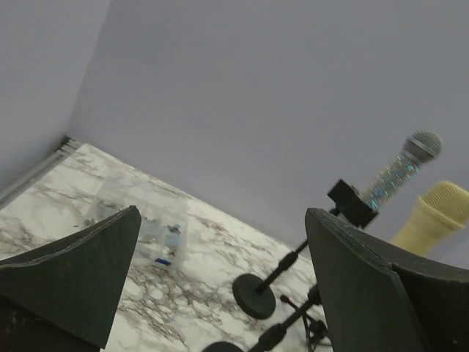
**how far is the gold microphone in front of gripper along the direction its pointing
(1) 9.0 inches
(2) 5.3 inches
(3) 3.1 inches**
(3)

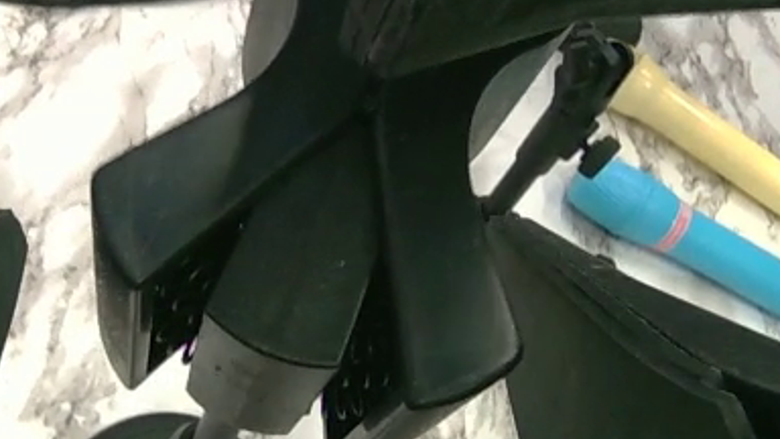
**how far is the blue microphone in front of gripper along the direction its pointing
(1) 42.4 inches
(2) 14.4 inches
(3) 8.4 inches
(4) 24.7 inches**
(3)

